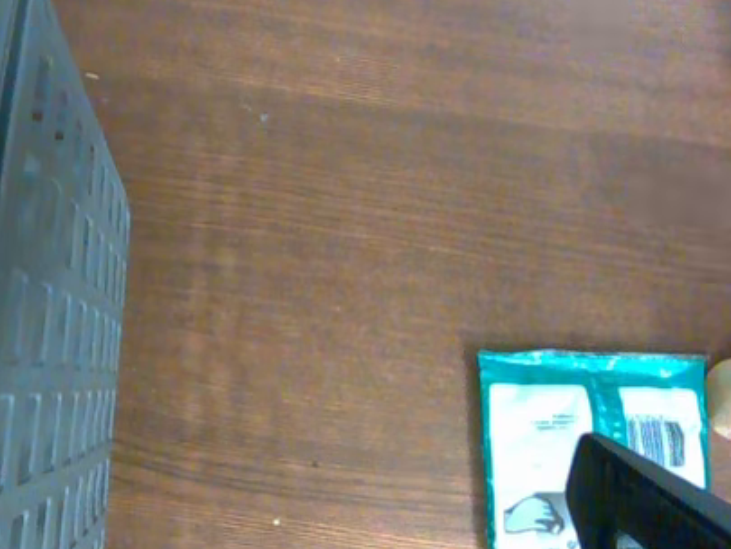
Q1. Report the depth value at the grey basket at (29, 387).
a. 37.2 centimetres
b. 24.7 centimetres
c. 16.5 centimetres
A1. c. 16.5 centimetres

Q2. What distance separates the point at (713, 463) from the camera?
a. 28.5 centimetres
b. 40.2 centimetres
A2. b. 40.2 centimetres

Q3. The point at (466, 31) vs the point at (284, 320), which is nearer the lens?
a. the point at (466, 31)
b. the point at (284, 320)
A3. b. the point at (284, 320)

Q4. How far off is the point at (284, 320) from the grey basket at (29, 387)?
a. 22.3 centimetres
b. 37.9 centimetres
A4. a. 22.3 centimetres

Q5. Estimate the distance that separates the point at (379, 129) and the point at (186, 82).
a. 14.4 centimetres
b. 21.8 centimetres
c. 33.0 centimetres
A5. a. 14.4 centimetres

